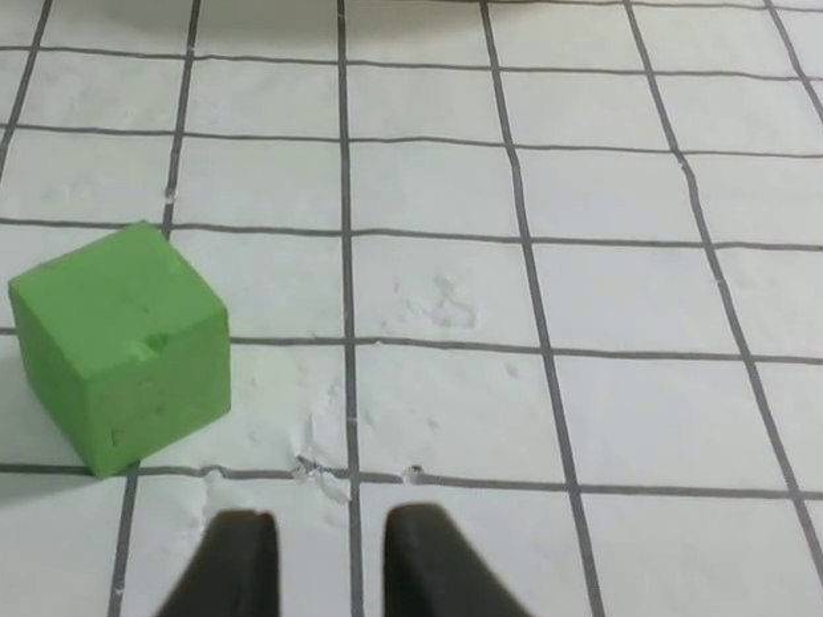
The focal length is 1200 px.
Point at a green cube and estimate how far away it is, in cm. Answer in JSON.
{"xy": [121, 315], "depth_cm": 24.7}
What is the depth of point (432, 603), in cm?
9.4
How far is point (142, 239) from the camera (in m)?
0.264
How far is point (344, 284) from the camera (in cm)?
30.7
